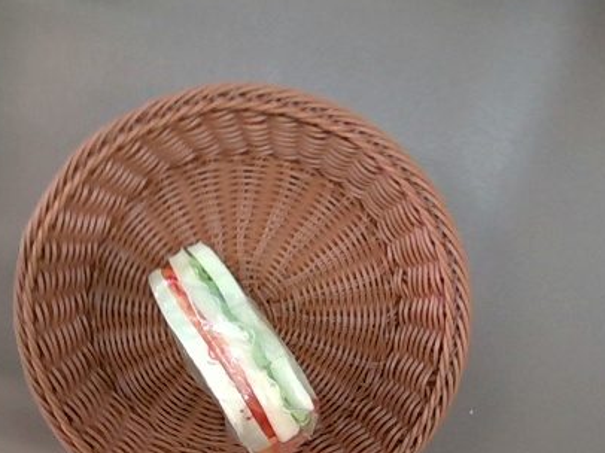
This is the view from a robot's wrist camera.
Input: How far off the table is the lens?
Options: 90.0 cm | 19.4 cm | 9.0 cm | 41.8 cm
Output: 41.8 cm
